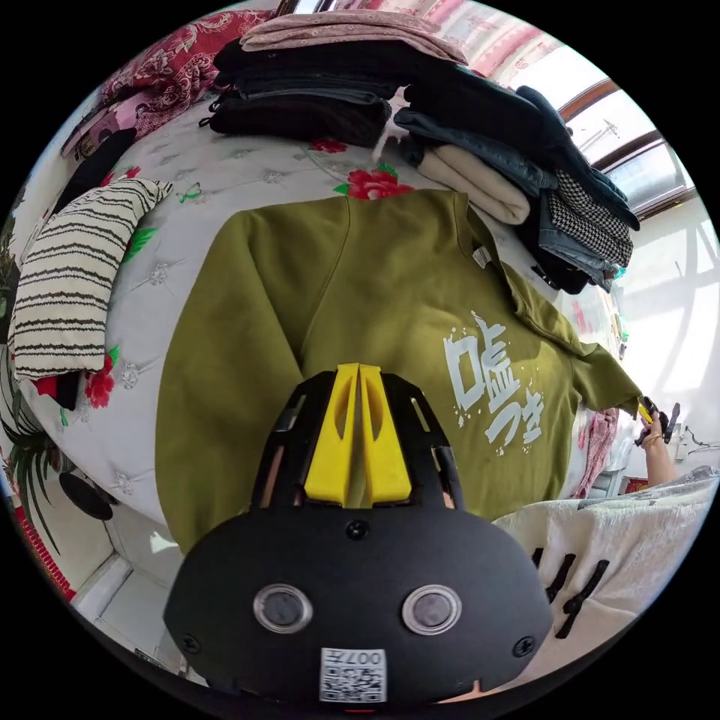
Tell me how far it is between point (238,300) and point (417,201). (in mm)
Answer: 261 mm
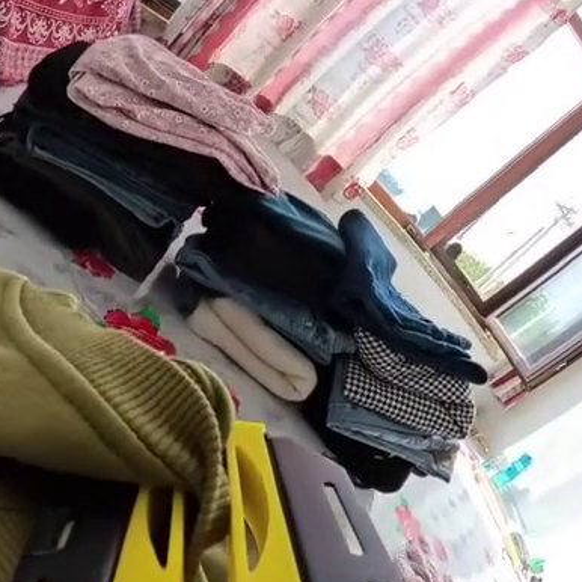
Tell me how far it is between point (276,282) and point (431,450). (in mm)
Answer: 417 mm
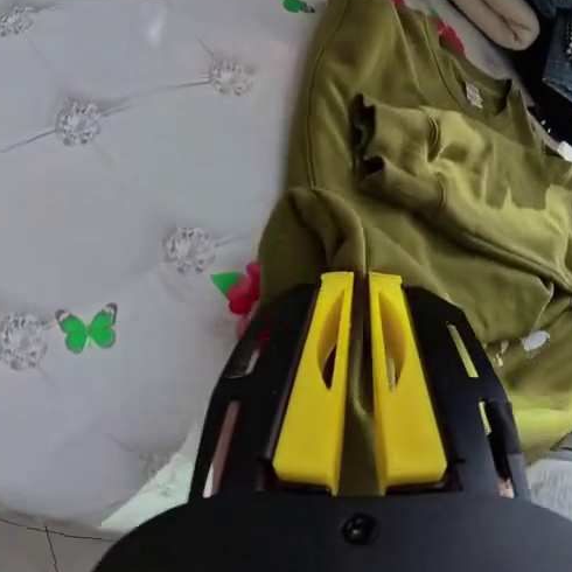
Tell me how far it is between point (103,91) and point (221,15). (in mm)
Answer: 110 mm
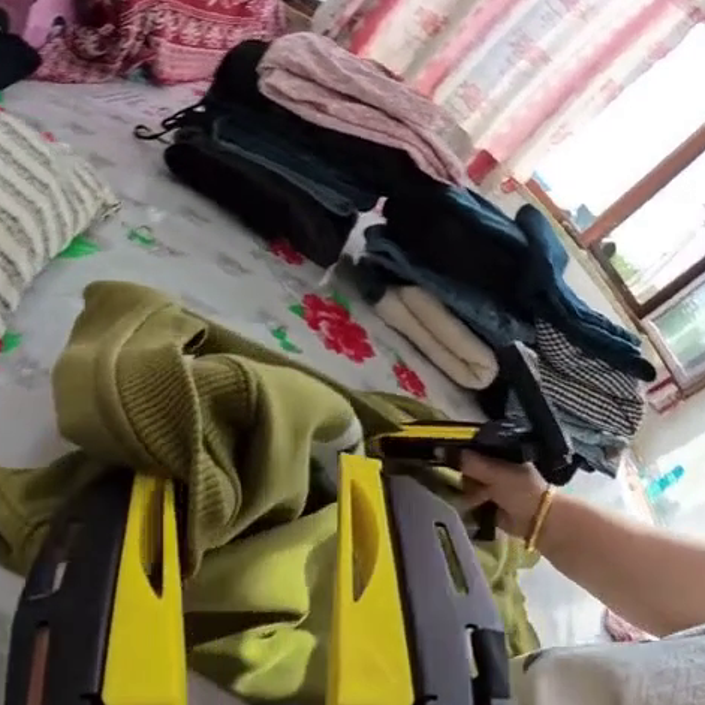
Tell me how far it is between point (603,431) and point (57,337). (in mm)
Answer: 865 mm
